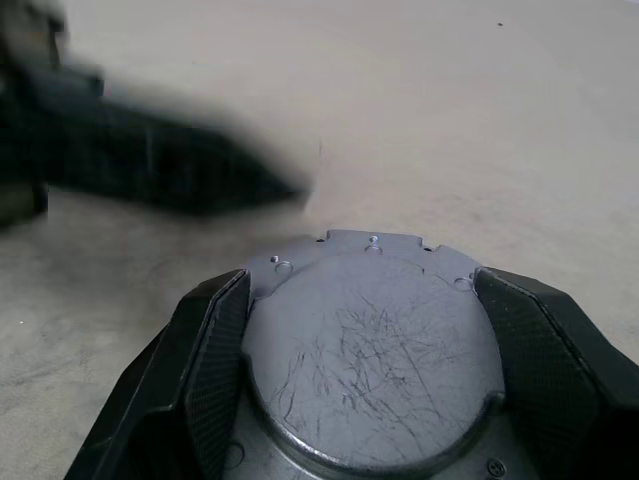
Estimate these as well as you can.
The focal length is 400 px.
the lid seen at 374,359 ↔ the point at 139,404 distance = 4.7 centimeters
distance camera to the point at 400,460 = 7.0 centimeters
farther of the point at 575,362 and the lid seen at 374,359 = the lid seen at 374,359
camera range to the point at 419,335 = 8.9 centimeters
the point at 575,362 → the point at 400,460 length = 3.4 centimeters
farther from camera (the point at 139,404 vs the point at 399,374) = the point at 399,374
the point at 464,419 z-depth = 7.5 centimeters
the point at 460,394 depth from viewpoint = 7.9 centimeters
